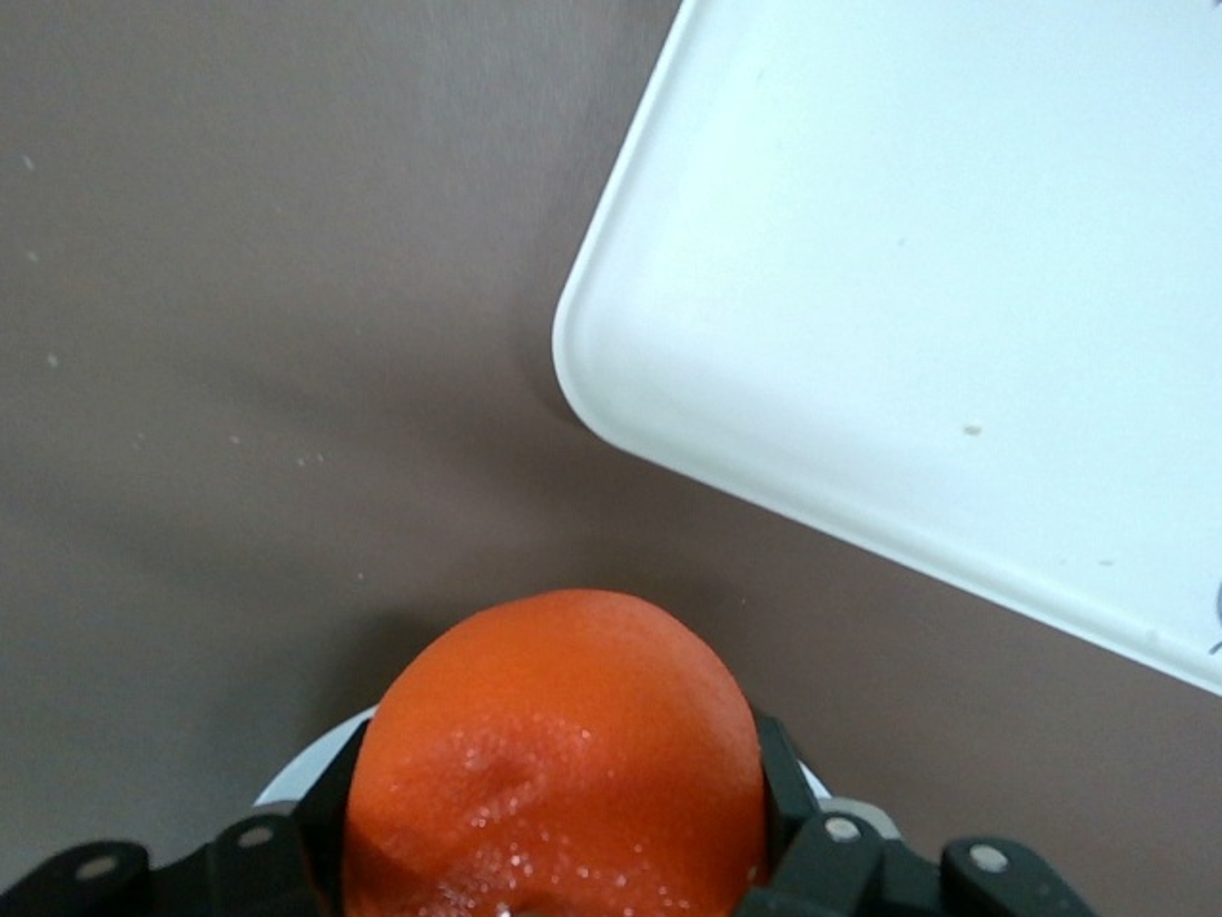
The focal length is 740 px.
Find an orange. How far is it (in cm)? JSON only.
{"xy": [558, 765], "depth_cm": 11.0}
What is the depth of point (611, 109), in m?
0.21
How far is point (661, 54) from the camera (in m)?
0.20
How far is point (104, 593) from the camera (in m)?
0.24
